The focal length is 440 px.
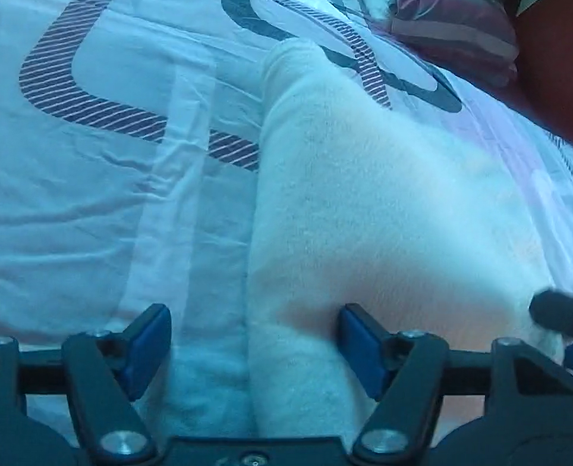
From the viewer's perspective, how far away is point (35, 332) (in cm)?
13.4

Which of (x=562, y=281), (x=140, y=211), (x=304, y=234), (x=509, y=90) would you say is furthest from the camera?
(x=509, y=90)

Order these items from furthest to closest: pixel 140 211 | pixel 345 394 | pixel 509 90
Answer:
pixel 509 90 → pixel 140 211 → pixel 345 394

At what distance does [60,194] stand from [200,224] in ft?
0.21

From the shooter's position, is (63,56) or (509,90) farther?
(509,90)

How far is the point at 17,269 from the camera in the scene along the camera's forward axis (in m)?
0.14

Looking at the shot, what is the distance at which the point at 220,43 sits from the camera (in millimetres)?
295

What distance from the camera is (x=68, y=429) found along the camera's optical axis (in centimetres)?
11.7

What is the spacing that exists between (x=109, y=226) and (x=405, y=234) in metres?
0.12

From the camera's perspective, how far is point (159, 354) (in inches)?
5.24

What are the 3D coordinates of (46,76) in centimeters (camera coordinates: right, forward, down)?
(-13.1, 20.6, -8.5)

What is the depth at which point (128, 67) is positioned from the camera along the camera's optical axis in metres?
0.24

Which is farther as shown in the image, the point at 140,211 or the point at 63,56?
the point at 63,56

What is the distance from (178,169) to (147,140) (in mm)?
23

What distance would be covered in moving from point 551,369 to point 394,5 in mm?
1427

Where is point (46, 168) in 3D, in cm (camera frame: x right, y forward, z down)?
(-10.6, 17.5, -2.8)

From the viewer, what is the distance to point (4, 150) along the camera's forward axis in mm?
169

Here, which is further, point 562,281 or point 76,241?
point 562,281

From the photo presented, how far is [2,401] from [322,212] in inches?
5.07

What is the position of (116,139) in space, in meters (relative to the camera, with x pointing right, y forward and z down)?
(-0.083, 0.203, -0.045)

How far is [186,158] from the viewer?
0.707ft

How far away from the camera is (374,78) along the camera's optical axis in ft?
1.20

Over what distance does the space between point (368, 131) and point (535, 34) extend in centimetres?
167.1
